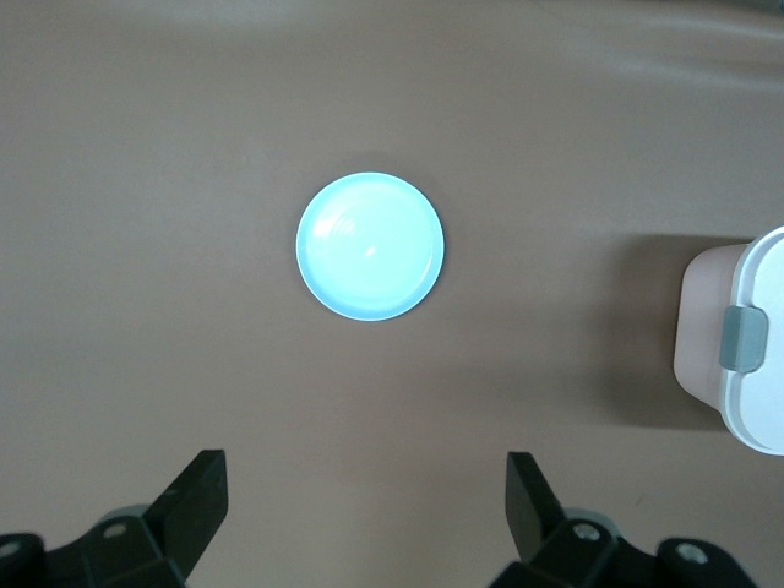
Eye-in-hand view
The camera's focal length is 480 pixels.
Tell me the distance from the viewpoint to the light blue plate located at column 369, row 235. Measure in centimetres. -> 60.7 cm or so.
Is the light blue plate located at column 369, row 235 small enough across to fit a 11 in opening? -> yes
